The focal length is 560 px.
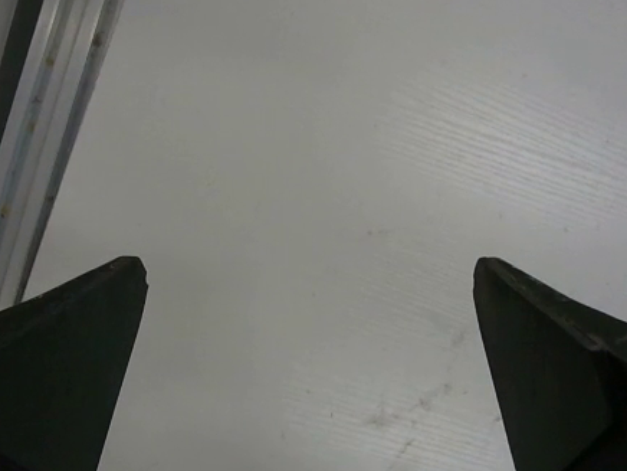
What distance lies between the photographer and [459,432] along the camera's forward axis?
0.394 meters

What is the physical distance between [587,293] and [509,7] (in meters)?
0.205

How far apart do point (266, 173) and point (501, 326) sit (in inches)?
10.24

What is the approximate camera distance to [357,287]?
379mm

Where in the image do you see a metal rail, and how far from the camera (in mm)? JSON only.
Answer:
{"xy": [62, 100], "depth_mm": 367}

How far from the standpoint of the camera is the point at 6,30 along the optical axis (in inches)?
14.86

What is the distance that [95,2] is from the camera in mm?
362

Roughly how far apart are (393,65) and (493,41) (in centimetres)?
7.1

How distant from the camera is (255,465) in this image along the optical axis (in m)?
0.388

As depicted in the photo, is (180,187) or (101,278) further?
(180,187)

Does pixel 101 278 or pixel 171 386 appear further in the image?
pixel 171 386

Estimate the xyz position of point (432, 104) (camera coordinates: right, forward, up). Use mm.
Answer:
(79, 370, 88)

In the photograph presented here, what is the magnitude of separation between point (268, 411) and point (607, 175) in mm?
285

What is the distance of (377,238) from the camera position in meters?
0.377

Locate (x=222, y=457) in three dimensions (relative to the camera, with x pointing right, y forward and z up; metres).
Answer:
(-0.061, 0.386, -0.148)

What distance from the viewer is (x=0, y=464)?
8.8 cm

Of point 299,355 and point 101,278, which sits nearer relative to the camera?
point 101,278

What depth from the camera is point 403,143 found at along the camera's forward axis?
1.218 feet
